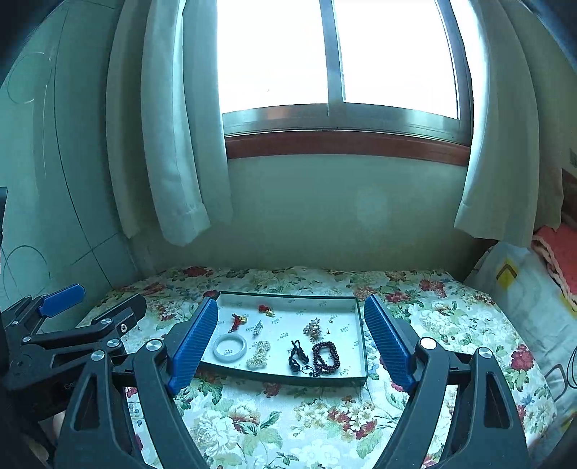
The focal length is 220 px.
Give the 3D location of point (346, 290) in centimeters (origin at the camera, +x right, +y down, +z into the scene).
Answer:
(14.6, 13.0, 56.6)

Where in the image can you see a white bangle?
(230, 347)

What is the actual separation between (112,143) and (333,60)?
755mm

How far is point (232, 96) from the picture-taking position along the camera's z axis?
26.03 inches

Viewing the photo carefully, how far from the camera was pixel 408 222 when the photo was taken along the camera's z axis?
64.1cm

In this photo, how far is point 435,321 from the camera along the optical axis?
401mm

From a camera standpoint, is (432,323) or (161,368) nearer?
(161,368)

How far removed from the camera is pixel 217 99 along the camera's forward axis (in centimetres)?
47.7

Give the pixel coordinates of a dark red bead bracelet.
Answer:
(326,357)

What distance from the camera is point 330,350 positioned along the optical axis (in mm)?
369

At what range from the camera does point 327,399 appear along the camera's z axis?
0.928 feet

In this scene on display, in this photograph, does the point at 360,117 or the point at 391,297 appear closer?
the point at 391,297

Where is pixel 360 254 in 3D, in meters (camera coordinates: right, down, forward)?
(0.227, 0.041, 0.700)

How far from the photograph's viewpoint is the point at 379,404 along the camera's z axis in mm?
259

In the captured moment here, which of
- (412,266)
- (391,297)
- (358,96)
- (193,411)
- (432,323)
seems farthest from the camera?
(412,266)

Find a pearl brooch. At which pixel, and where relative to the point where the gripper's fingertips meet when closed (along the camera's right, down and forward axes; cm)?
(313,328), offset (4.5, 14.4, 30.2)

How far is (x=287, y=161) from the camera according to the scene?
24.08 inches

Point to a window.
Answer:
(335,54)

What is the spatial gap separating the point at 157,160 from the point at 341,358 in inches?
22.98

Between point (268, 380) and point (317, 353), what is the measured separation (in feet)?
0.343

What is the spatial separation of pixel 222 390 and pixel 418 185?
72.9cm
